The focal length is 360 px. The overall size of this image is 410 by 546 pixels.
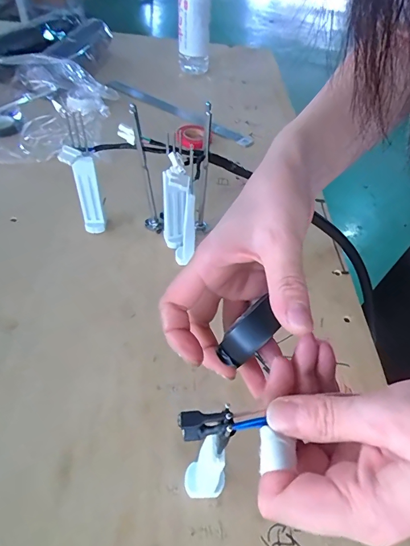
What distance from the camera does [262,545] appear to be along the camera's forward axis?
0.26 meters

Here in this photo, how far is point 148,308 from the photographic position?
1.243ft

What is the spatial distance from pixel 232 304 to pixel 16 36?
0.75m

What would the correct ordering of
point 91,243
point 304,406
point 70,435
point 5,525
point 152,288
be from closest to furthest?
point 304,406 < point 5,525 < point 70,435 < point 152,288 < point 91,243

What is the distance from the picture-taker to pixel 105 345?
1.156ft

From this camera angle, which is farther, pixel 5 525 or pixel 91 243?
pixel 91 243

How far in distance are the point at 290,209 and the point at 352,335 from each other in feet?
0.72

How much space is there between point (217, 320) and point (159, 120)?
0.54 m

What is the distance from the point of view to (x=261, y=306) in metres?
0.20

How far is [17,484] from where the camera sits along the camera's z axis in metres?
0.28

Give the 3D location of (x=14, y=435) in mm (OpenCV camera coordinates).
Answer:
(-148, 128, 301)

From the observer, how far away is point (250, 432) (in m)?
0.30

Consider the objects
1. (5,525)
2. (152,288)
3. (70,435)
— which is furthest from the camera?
(152,288)

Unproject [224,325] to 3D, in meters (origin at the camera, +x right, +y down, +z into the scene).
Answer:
(0.015, 0.038, 0.265)

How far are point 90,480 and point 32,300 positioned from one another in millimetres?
186

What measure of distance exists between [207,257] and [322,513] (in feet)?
0.47

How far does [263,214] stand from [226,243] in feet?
0.10

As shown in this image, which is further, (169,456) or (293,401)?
(169,456)

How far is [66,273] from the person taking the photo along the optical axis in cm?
41.1

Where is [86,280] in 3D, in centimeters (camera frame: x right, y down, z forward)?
(-12.5, 0.8, 40.1)

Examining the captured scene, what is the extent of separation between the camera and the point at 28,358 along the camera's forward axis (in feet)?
1.12

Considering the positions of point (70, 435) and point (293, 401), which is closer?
point (293, 401)

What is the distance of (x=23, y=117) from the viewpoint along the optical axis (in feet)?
1.75
